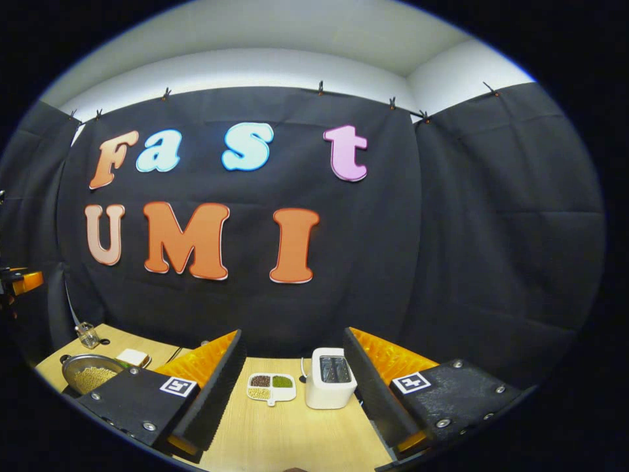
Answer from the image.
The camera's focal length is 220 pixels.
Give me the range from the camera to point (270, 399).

413 millimetres

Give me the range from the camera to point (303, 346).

742 millimetres

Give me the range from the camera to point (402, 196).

798 millimetres

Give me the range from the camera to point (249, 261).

690 millimetres

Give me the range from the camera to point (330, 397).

366 millimetres

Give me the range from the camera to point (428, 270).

770 millimetres

